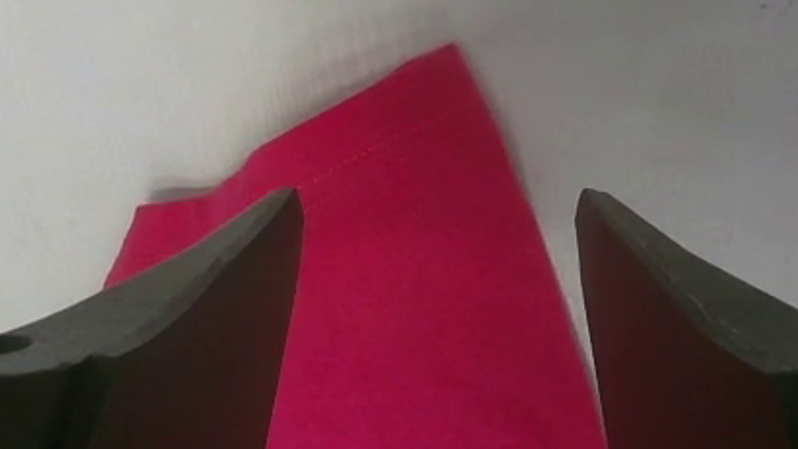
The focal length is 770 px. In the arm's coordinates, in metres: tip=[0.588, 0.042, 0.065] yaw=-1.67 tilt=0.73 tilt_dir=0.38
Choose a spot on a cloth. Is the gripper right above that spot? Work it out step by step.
Cloth: pixel (434, 442)
Spot straight below the gripper: (504, 148)
Offset right in the picture ≈ -0.020 m
Offset up in the picture ≈ -0.090 m
Picture right, in the arm's axes = (cos(yaw), sin(yaw)) = (cos(-1.67), sin(-1.67)) = (-0.099, -0.995)
Picture up, in the arm's axes = (-sin(yaw), cos(yaw)) = (0.995, -0.099)
Move = offset right × picture right + offset up × picture up = -0.020 × (-0.099, -0.995) + (-0.090) × (0.995, -0.099) = (-0.088, 0.029) m
Goal = tip + move = (0.588, 0.042) + (-0.088, 0.029) = (0.500, 0.071) m
Length of the move = √((-0.088)² + 0.029²) = 0.093 m
Lined up (within 0.02 m)? 0.093 ≥ 0.02, so no
